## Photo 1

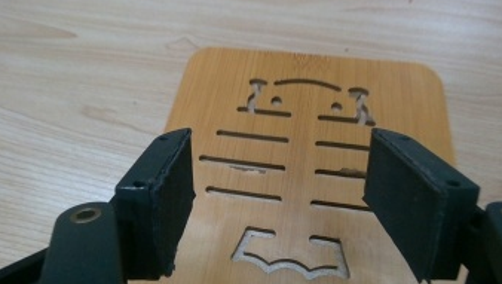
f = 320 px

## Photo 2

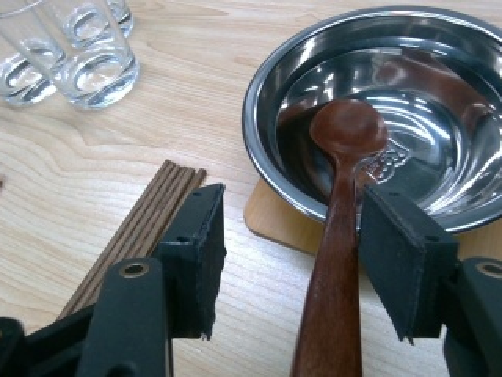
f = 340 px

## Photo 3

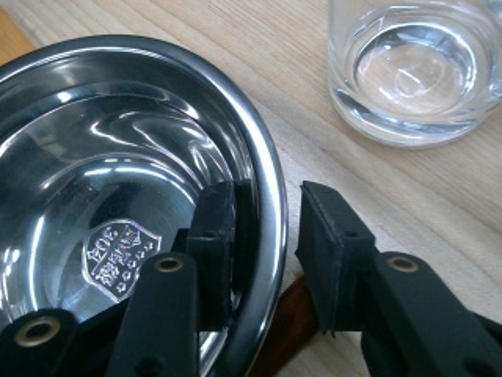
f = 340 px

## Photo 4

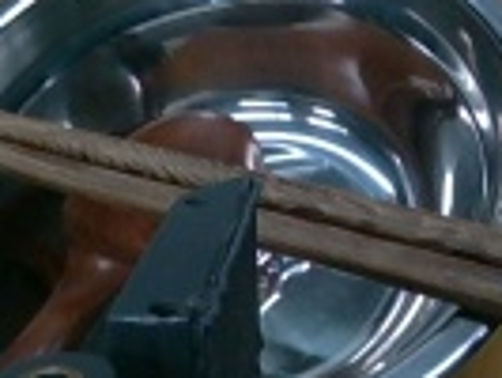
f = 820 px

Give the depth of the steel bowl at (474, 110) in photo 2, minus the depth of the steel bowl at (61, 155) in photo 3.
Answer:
4.3 cm.
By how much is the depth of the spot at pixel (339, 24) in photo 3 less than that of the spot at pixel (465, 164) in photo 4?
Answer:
2.7 cm.
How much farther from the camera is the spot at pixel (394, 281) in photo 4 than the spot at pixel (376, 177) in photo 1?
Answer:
3.3 cm.
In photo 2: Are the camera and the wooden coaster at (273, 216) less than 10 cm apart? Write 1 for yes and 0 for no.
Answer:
0
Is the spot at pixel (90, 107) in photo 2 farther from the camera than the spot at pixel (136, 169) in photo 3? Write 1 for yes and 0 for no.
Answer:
1
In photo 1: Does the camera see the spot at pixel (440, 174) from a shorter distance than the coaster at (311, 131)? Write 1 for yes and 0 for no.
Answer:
1
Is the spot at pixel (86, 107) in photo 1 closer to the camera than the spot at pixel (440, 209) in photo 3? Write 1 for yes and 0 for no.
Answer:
0
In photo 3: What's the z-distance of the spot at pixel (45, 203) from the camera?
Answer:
12.6 cm.
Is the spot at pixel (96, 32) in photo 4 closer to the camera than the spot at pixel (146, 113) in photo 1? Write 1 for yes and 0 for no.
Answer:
0
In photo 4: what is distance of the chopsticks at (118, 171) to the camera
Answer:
16.2 cm.
